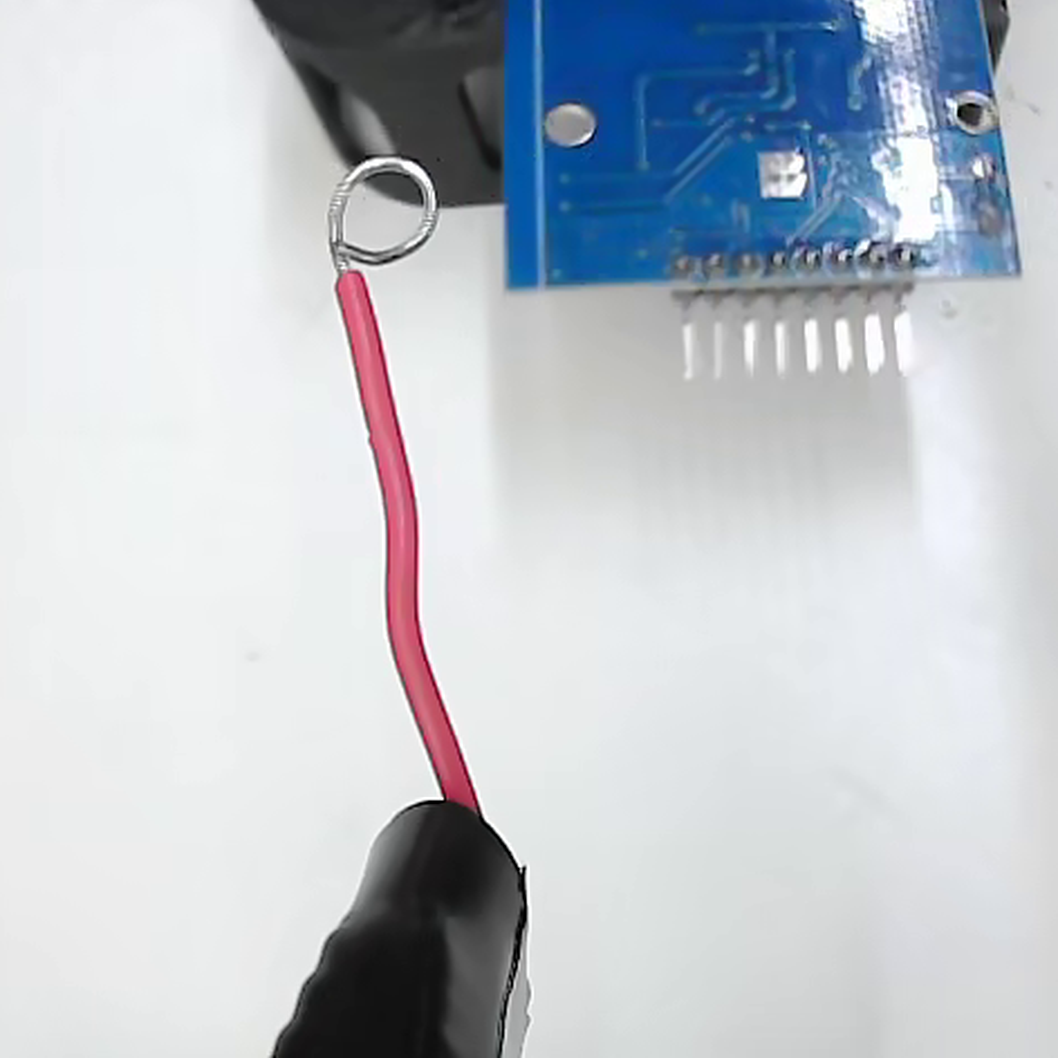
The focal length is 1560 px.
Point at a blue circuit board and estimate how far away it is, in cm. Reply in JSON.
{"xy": [760, 128], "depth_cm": 26.0}
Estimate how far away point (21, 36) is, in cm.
37.5
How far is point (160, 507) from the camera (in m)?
0.342
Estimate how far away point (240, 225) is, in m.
0.356
